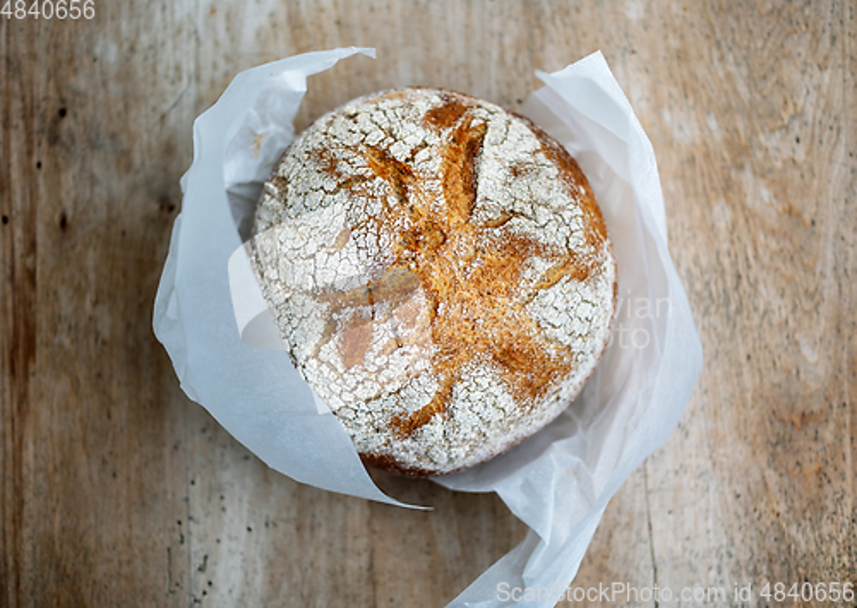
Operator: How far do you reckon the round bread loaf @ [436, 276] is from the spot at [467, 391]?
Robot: 6.6 centimeters
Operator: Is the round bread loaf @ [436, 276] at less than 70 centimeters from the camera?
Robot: yes
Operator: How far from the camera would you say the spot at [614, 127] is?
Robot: 43.0 centimeters
